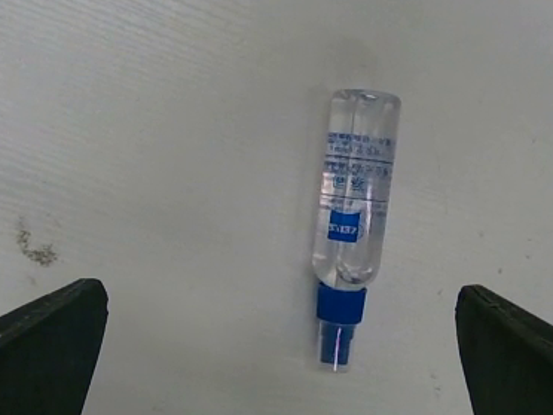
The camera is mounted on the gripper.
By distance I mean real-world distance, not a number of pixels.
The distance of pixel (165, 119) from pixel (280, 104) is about 0.053 m.
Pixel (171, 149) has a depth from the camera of 0.258 m.
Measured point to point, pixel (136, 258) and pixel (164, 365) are 0.051 m apart.
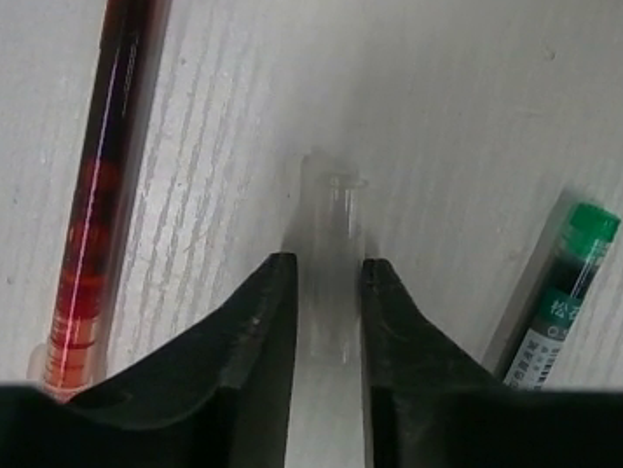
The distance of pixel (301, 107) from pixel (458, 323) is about 0.059 m.
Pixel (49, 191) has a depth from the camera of 0.150 m.
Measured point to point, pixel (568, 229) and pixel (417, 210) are 0.032 m apart.
